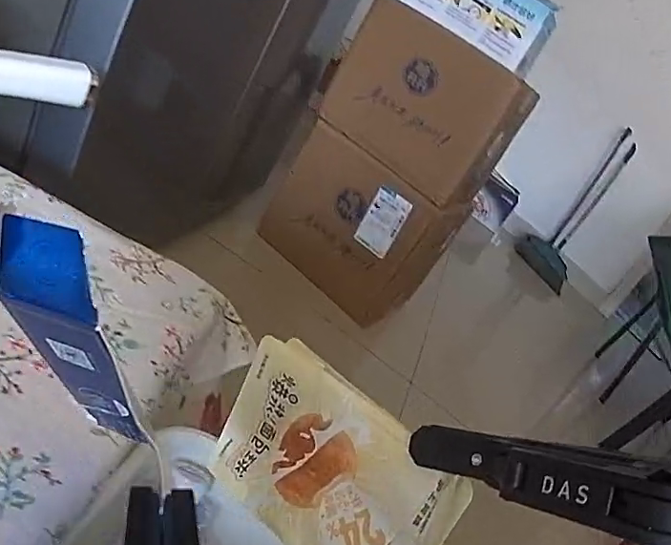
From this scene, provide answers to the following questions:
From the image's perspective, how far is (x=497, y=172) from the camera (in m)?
2.567

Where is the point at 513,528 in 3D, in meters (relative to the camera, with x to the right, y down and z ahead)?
(0.363, 0.452, 1.000)

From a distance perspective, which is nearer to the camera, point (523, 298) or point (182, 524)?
point (182, 524)

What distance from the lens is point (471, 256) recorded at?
6.899 feet

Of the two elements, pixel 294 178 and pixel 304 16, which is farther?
pixel 294 178

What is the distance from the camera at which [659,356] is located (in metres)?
2.607

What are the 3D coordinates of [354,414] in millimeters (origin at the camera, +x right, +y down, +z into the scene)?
(11, 69, 286)

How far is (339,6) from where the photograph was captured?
3.654 feet

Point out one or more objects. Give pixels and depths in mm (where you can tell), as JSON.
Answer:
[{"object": "torn blue carton", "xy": [48, 313]}, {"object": "wrapper", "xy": [329, 494], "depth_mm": 280}]

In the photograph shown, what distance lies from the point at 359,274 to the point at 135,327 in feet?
2.805

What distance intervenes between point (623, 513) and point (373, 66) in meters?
1.069

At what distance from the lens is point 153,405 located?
0.339m

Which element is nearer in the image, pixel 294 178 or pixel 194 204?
pixel 194 204

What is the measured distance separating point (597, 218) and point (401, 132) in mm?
1828

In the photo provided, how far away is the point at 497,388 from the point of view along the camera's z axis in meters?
1.392

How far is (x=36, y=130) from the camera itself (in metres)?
0.568

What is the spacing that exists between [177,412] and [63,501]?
0.208 meters

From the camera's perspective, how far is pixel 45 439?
26.7cm
